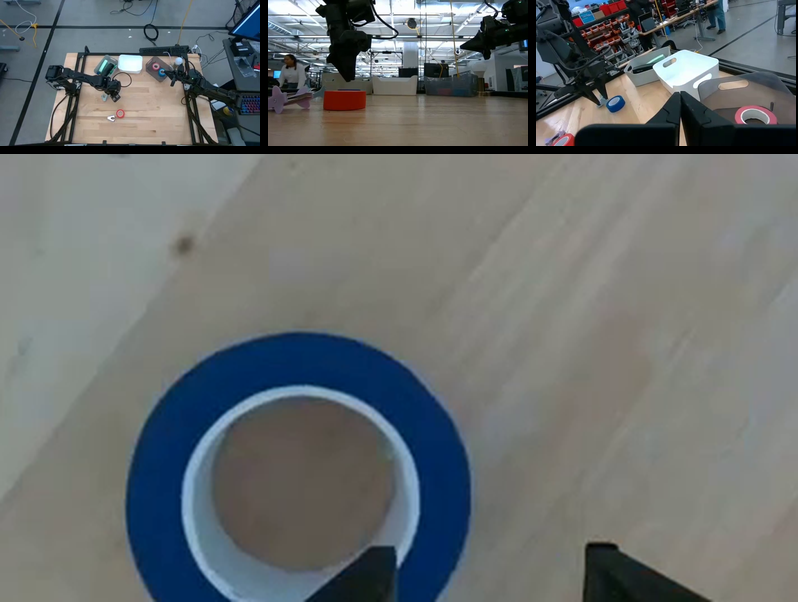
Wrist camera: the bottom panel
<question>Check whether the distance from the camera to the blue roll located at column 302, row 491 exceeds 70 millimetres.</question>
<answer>yes</answer>
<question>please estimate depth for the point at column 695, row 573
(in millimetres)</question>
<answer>161 millimetres</answer>
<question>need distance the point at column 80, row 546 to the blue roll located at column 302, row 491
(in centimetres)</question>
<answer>4.5 centimetres</answer>
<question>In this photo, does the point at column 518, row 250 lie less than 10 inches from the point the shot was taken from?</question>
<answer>yes</answer>
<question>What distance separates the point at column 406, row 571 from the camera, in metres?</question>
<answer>0.128 metres</answer>
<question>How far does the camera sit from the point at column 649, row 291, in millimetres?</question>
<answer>158 millimetres</answer>
